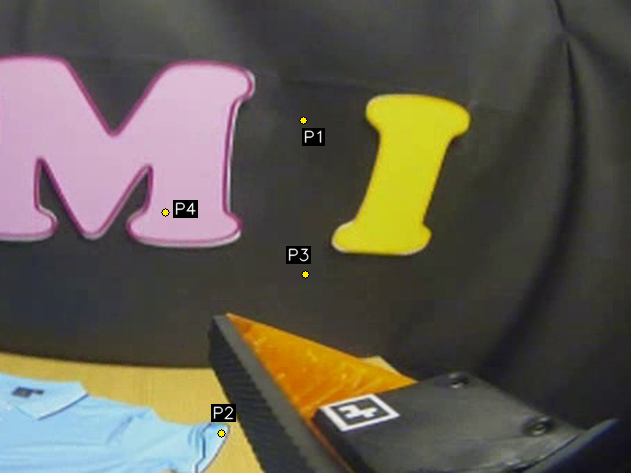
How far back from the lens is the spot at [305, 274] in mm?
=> approx. 627 millimetres
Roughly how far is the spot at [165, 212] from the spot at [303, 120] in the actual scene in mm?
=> approx. 220 millimetres
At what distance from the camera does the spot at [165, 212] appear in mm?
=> approx. 505 millimetres
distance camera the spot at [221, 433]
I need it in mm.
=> approx. 560 millimetres
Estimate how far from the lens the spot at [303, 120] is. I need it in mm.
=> approx. 519 millimetres
